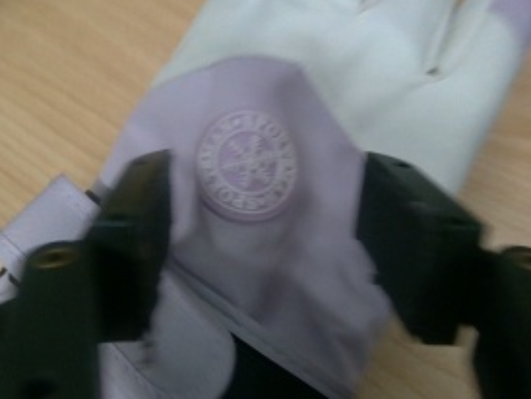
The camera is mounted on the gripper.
(1) the depth at the round embossed badge in millimeters? Reply in plain English.
Solution: Estimated at 108 millimeters.
(2) open gripper how much for the round embossed badge in millimeters? Reply in plain English.
Solution: roughly 25 millimeters
